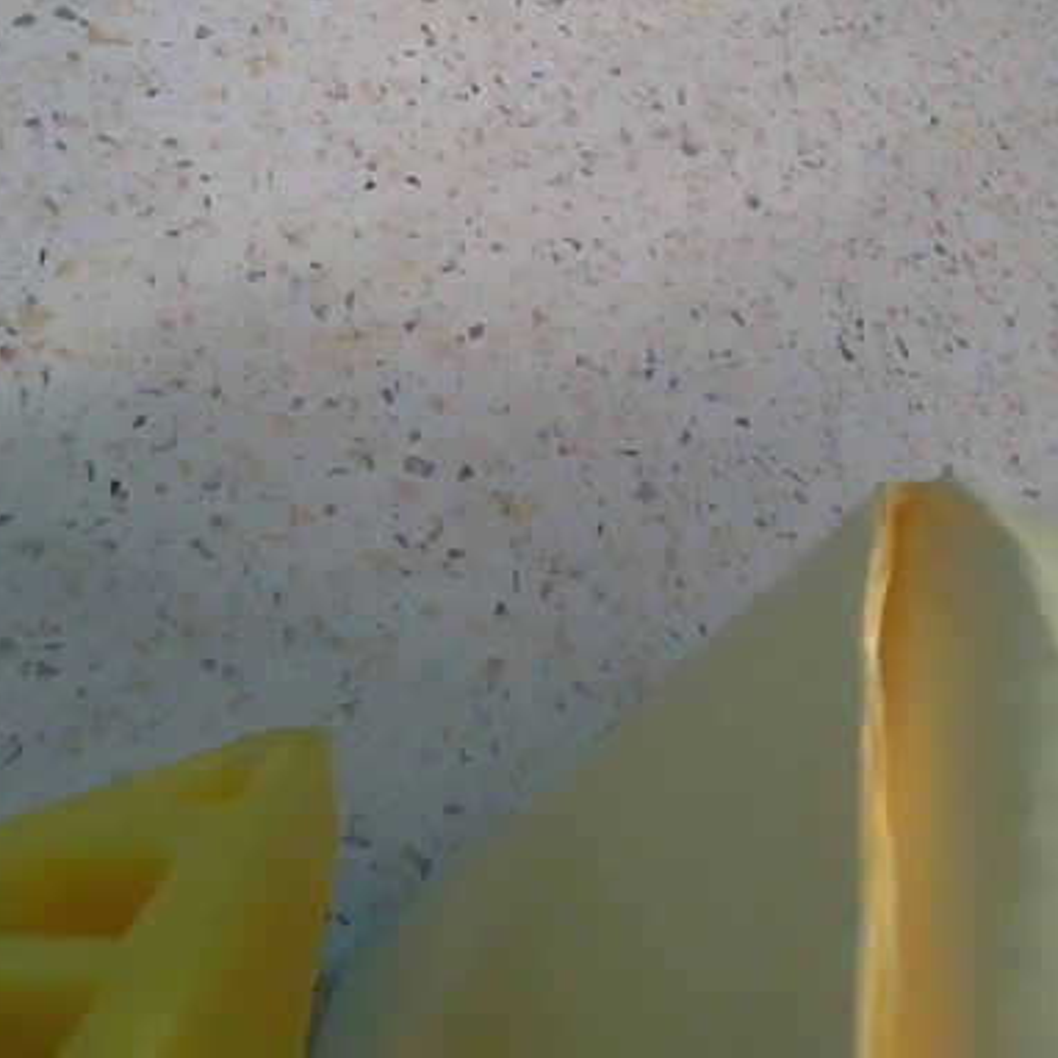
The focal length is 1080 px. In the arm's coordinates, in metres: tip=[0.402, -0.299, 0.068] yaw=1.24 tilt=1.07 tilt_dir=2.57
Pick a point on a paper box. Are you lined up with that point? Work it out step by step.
Paper box: pixel (931, 837)
Spot straight below the gripper: (334, 869)
Gap right in the picture ≈ 0.011 m
Gap up in the picture ≈ -0.009 m, ignoring height (the point only appears above the landing spot because of the viewpoint)
Picture right, in the arm's axes = (cos(yaw), sin(yaw)) = (cos(1.24), sin(1.24)) = (0.325, 0.946)
Picture up, in the arm's axes = (-sin(yaw), cos(yaw)) = (-0.946, 0.325)
Move = gap right * picture right + gap up * picture up = 0.011 * (0.325, 0.946) + (-0.009) * (-0.946, 0.325) = (0.012, 0.007) m
New position = tip + move = (0.402, -0.299) + (0.012, 0.007) = (0.414, -0.292) m
Distance to move = sqrt(0.012^2 + 0.007^2) = 0.014 m
Lined up (within 0.02 m)? 0.014 < 0.02, so yes
